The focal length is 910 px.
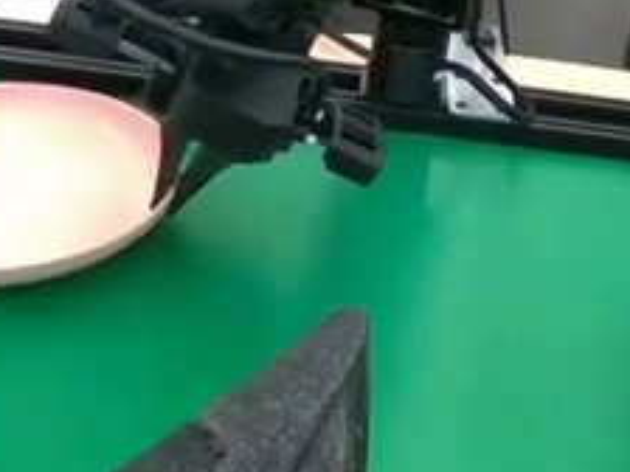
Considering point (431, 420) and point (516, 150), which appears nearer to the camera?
point (431, 420)

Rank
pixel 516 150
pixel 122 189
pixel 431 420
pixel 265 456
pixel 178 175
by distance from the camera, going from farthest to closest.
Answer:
pixel 516 150
pixel 122 189
pixel 178 175
pixel 431 420
pixel 265 456

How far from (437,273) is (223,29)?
0.604ft

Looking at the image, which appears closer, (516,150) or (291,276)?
(291,276)

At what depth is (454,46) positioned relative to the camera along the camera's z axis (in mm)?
649

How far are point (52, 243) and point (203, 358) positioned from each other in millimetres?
115

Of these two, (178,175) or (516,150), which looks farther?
(516,150)

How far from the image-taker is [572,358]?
446 millimetres

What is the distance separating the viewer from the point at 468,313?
46.9cm

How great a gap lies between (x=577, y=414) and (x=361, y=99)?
0.305m

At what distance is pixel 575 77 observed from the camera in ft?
2.396

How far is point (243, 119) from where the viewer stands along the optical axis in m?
0.409

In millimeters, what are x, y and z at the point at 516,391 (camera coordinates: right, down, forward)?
(95, 73, 424)

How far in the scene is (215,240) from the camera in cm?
50.6

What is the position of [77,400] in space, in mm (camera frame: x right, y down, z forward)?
(-98, 68, 399)

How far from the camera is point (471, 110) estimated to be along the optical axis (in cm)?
63.8

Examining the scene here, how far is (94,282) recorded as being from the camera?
46.8 cm

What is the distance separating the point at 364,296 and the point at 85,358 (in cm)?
14.0

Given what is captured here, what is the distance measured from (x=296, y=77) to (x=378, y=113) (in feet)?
0.719

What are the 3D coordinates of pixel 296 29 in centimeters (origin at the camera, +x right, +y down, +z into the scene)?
(-0.7, -9.3, 40.8)

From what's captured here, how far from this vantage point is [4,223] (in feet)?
1.636

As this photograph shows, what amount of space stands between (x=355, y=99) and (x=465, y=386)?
280 mm

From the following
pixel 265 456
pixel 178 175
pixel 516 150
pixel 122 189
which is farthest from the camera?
pixel 516 150
